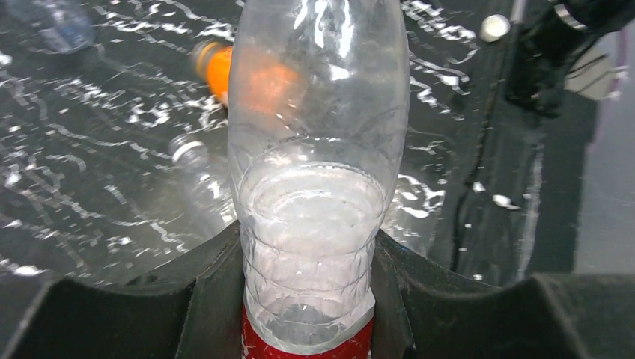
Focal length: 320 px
> Any idea how far the spot at (x=183, y=239) is from the spot at (x=217, y=90)?
1) 0.151 m
2) 0.238 m
3) 0.374 m
1) 0.151 m
> For this image, determine the depth of the spot at (x=183, y=239).
1) 0.311 m
2) 0.507 m
1) 0.311 m
> checking depth order, the spot at (x=39, y=125) or the spot at (x=284, y=205) nearer the camera?
1) the spot at (x=284, y=205)
2) the spot at (x=39, y=125)
1) the spot at (x=284, y=205)
> How much is the distance from the spot at (x=507, y=159) to the spot at (x=284, y=205)?
1) 0.368 m
2) 0.672 m
3) 1.225 m
1) 0.368 m
> What depth would a depth sensor at the camera report for the spot at (x=79, y=91)?
1) 0.180 m
2) 0.351 m
3) 0.684 m
2) 0.351 m
> Please report the distance between the lens and the spot at (x=507, y=159).
1) 0.371 m
2) 0.875 m
3) 0.570 m
4) 1.344 m
1) 0.371 m
> How far is the spot at (x=107, y=156) from where the picture was taken?
1) 0.331 m
2) 0.031 m
3) 0.151 m
4) 0.069 m
1) 0.331 m
